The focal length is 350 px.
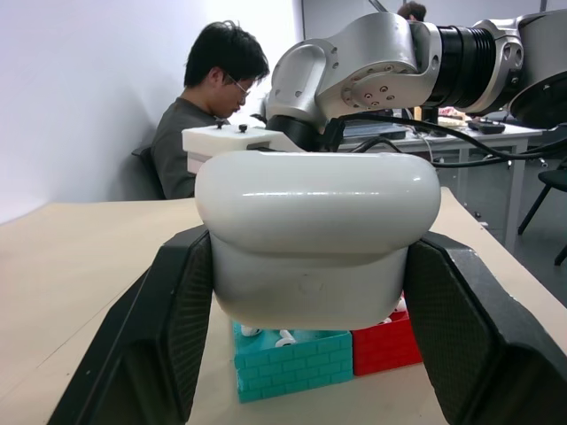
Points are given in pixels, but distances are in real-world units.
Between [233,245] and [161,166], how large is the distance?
0.894 metres

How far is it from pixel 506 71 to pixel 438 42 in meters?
0.057

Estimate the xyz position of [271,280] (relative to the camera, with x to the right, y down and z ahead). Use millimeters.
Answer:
(-3, 16, 85)

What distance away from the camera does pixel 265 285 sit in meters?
0.086

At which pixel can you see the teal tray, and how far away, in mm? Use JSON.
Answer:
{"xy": [288, 361], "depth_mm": 235}

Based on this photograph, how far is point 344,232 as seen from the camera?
0.076 metres

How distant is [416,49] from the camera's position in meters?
0.250

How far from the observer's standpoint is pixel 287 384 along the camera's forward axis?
23.9 cm

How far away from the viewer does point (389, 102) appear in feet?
0.863

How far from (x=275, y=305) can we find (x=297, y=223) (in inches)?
1.00

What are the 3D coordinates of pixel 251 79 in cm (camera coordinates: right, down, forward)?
(-9.0, -37.1, 97.0)

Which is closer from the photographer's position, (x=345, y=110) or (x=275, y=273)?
(x=275, y=273)

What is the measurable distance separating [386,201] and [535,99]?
0.254 meters

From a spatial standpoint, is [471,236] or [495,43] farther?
[471,236]

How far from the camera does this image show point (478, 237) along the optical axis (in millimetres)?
469

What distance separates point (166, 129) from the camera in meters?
0.923

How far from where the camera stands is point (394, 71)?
0.790ft

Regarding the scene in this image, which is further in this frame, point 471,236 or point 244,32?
point 244,32
